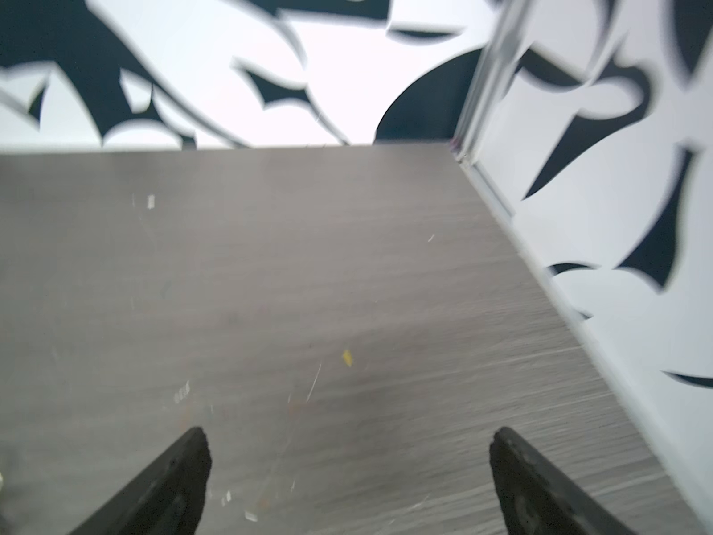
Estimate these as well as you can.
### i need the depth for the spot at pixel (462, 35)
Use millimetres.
406 millimetres

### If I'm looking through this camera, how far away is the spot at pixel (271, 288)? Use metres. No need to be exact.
0.28 metres

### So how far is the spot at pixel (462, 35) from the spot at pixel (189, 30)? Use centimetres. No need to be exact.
34 centimetres

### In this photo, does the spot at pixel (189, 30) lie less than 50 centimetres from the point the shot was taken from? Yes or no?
yes

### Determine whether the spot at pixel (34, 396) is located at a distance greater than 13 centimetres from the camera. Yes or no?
yes

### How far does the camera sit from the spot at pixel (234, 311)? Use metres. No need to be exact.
0.26 metres

